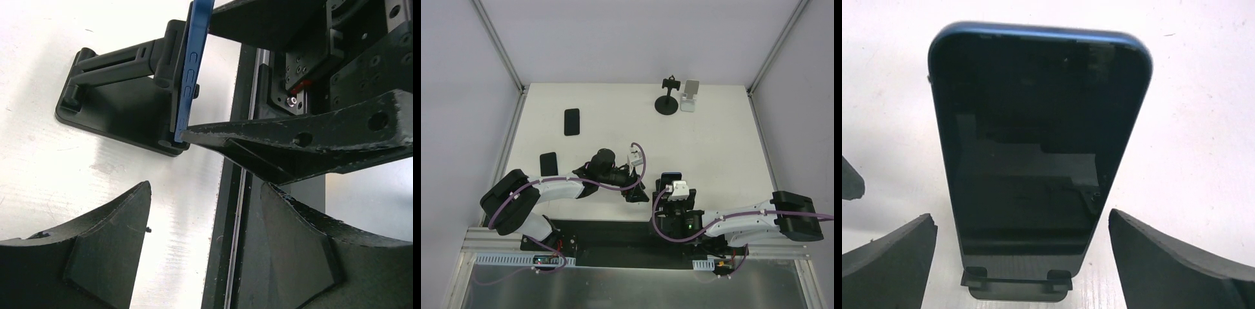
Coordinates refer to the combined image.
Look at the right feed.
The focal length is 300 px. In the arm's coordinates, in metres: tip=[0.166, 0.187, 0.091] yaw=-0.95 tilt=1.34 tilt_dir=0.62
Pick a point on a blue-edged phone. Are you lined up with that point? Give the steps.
Blue-edged phone: at (1036, 150)
Spot straight below the gripper: (1022, 219)
Gap right in the picture ~ 0.004 m
Gap up in the picture ~ 0.013 m
Picture right, in the arm's axes = (cos(yaw), sin(yaw)) = (cos(-0.95), sin(-0.95)) = (0.582, -0.813)
Picture up, in the arm's axes = (-sin(yaw), cos(yaw)) = (0.813, 0.582)
Move = gap right * picture right + gap up * picture up = 0.004 * (0.582, -0.813) + 0.013 * (0.813, 0.582) = (0.013, 0.004) m
Goal = tip + move = (0.166, 0.187) + (0.013, 0.004) = (0.179, 0.191) m
Distance to move = sqrt(0.013**2 + 0.004**2) = 0.014 m
Lined up (within 0.02 m)? 0.014 < 0.02, so yes
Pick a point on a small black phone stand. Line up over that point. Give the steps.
Small black phone stand: at (1017, 284)
Spot straight below the gripper: (1022, 219)
Gap right in the picture ~ -0.003 m
Gap up in the picture ~ -0.023 m
Picture right, in the arm's axes = (cos(yaw), sin(yaw)) = (cos(-0.95), sin(-0.95)) = (0.582, -0.813)
Picture up, in the arm's axes = (-sin(yaw), cos(yaw)) = (0.813, 0.582)
Move = gap right * picture right + gap up * picture up = -0.003 * (0.582, -0.813) + (-0.023) * (0.813, 0.582) = (-0.020, -0.011) m
Goal = tip + move = (0.166, 0.187) + (-0.020, -0.011) = (0.146, 0.176) m
Distance to move = sqrt((-0.020)**2 + (-0.011)**2) = 0.023 m
Lined up already (within 0.02 m)? 0.023 >= 0.02, so no
